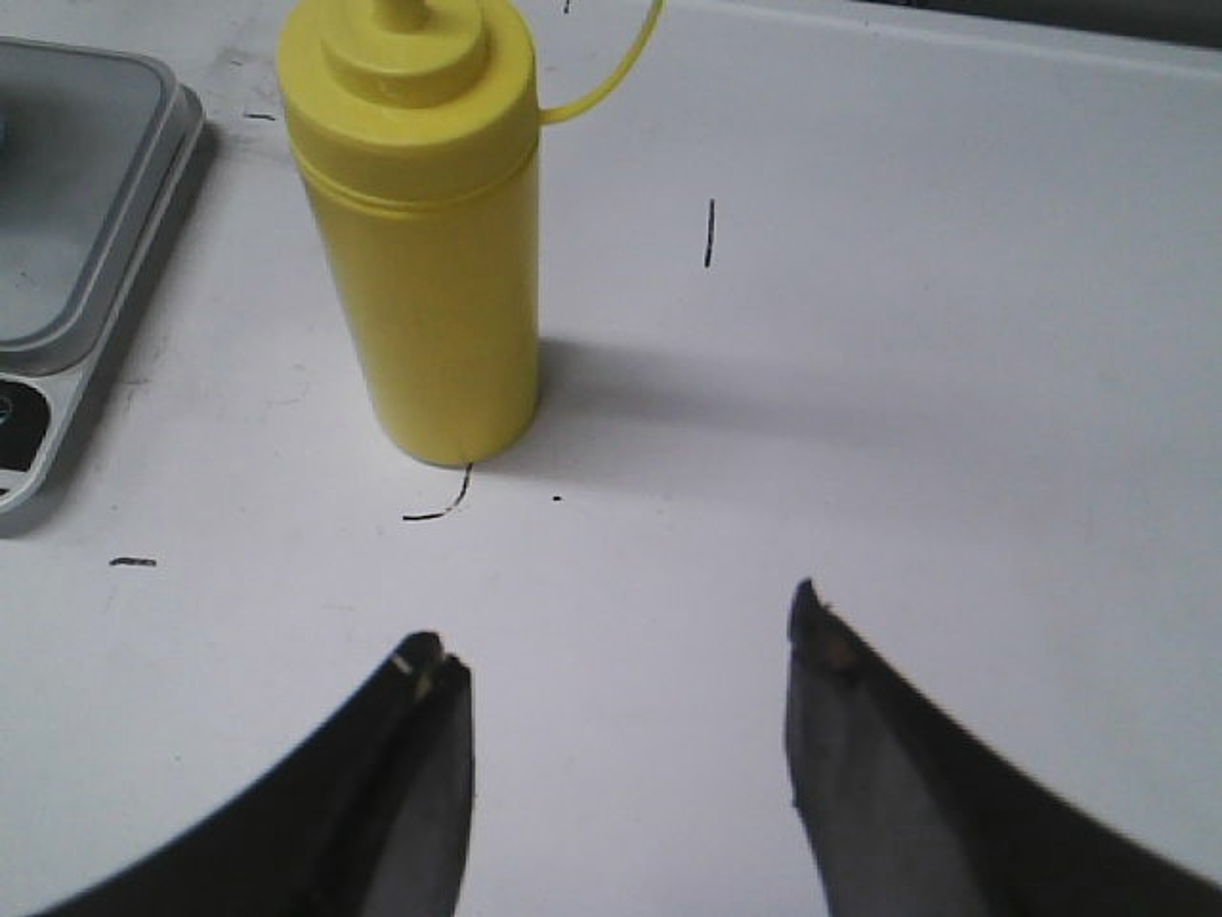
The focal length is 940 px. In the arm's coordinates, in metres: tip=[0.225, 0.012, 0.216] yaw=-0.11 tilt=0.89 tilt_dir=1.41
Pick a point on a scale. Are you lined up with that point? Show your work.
Scale: at (100, 125)
Spot straight below the gripper: (597, 872)
Offset right in the image ≈ -0.191 m
Offset up in the image ≈ 0.263 m
Image right, in the arm's axes = (cos(yaw), sin(yaw)) = (cos(-0.11), sin(-0.11)) = (0.994, -0.110)
Image up, in the arm's axes = (-sin(yaw), cos(yaw)) = (0.110, 0.994)
Move = offset right × image right + offset up × image up = -0.191 × (0.994, -0.110) + 0.263 × (0.110, 0.994) = (-0.161, 0.282) m
New position = tip + move = (0.225, 0.012) + (-0.161, 0.282) = (0.064, 0.294) m
Length of the move = √((-0.161)² + 0.282²) = 0.325 m
Lined up (within 0.02 m)? 0.325 ≥ 0.02, so no
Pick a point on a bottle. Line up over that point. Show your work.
Bottle: at (413, 115)
Spot straight below the gripper: (597, 872)
Offset right in the image ≈ -0.043 m
Offset up in the image ≈ 0.139 m
Image right, in the arm's axes = (cos(yaw), sin(yaw)) = (cos(-0.11), sin(-0.11)) = (0.994, -0.110)
Image up, in the arm's axes = (-sin(yaw), cos(yaw)) = (0.110, 0.994)
Move = offset right × image right + offset up × image up = -0.043 × (0.994, -0.110) + 0.139 × (0.110, 0.994) = (-0.027, 0.143) m
New position = tip + move = (0.225, 0.012) + (-0.027, 0.143) = (0.198, 0.155) m
Length of the move = √((-0.027)² + 0.143²) = 0.146 m
Lined up already (within 0.02 m)? 0.146 ≥ 0.02, so no
